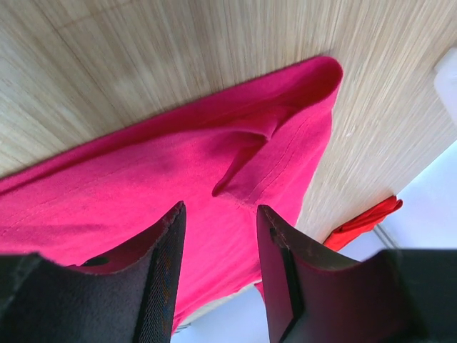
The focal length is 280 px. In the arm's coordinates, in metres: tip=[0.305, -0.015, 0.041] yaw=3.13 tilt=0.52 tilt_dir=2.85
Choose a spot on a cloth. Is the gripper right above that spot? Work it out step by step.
Cloth: pixel (241, 148)
Going straight down, the gripper lands at: (215, 195)
Gap right in the picture ≈ 0.024 m
Gap up in the picture ≈ 0.010 m
Picture right, in the arm's axes = (cos(yaw), sin(yaw)) = (cos(3.13), sin(3.13)) = (-1.000, 0.012)
Picture up, in the arm's axes = (-sin(yaw), cos(yaw)) = (-0.012, -1.000)
Move = gap right · picture right + gap up · picture up = 0.024 · (-1.000, 0.012) + 0.010 · (-0.012, -1.000) = (-0.024, -0.010) m
Target = tip + move = (0.305, -0.015) + (-0.024, -0.010) = (0.281, -0.025) m
Length of the move = √((-0.024)² + (-0.010)²) = 0.026 m
Lined up (within 0.02 m)? 0.026 ≥ 0.02, so no
